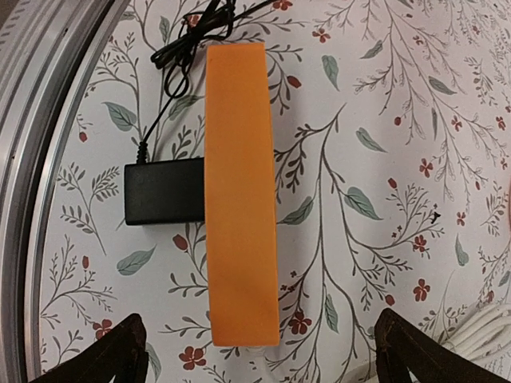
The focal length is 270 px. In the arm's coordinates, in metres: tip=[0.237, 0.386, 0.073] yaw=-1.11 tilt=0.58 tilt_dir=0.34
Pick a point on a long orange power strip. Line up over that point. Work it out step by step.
Long orange power strip: pixel (238, 157)
Spot straight below the gripper: (256, 313)
Offset right in the picture ≈ -0.006 m
Offset up in the picture ≈ 0.071 m
Picture right, in the arm's axes = (cos(yaw), sin(yaw)) = (cos(-1.11), sin(-1.11)) = (0.445, -0.896)
Picture up, in the arm's axes = (-sin(yaw), cos(yaw)) = (0.896, 0.445)
Move = offset right × picture right + offset up × picture up = -0.006 × (0.445, -0.896) + 0.071 × (0.896, 0.445) = (0.061, 0.037) m
New position = tip + move = (0.237, 0.386) + (0.061, 0.037) = (0.298, 0.423) m
Distance to move = √(0.061² + 0.037²) = 0.071 m
Lined up before the move (within 0.02 m)? 0.071 ≥ 0.02, so no
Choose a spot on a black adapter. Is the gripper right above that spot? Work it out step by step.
Black adapter: pixel (164, 191)
Spot straight below the gripper: (256, 313)
Offset right in the picture ≈ -0.047 m
Offset up in the picture ≈ 0.059 m
Picture right, in the arm's axes = (cos(yaw), sin(yaw)) = (cos(-1.11), sin(-1.11)) = (0.445, -0.896)
Picture up, in the arm's axes = (-sin(yaw), cos(yaw)) = (0.896, 0.445)
Move = offset right × picture right + offset up × picture up = -0.047 × (0.445, -0.896) + 0.059 × (0.896, 0.445) = (0.032, 0.068) m
New position = tip + move = (0.237, 0.386) + (0.032, 0.068) = (0.269, 0.454) m
Distance to move = √(0.032² + 0.068²) = 0.075 m
Lined up (within 0.02 m)? 0.075 ≥ 0.02, so no
